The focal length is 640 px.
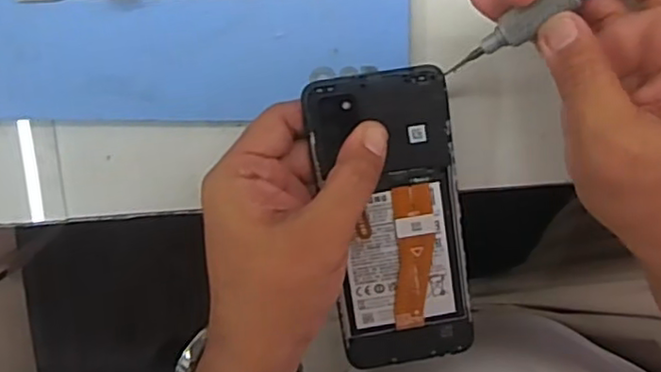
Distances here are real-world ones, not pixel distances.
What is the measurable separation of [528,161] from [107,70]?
0.23 metres

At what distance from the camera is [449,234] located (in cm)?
33.6

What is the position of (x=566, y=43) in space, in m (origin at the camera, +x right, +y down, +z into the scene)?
(0.102, -0.062, 0.270)

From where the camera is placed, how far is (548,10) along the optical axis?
0.898ft

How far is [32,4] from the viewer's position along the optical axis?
0.36m

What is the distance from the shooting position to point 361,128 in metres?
0.31

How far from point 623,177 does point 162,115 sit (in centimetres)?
23.8

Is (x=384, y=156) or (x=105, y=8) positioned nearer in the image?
(x=384, y=156)

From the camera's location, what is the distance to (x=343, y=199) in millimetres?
295

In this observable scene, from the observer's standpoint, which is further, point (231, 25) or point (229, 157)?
point (231, 25)

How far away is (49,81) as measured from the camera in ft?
1.19

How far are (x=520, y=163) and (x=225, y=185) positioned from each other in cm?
15.7

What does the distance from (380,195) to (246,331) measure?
9.5cm

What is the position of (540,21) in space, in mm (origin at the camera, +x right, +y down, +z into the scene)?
(93, -73, 276)

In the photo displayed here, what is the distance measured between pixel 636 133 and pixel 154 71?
24.4 centimetres

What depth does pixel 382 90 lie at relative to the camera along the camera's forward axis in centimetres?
31.7

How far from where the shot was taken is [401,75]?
31.7cm

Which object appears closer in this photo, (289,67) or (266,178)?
(266,178)

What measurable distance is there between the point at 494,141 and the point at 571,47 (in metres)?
0.08

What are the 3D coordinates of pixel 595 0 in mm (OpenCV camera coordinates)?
(121, -84, 282)

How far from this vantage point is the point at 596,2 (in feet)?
0.93
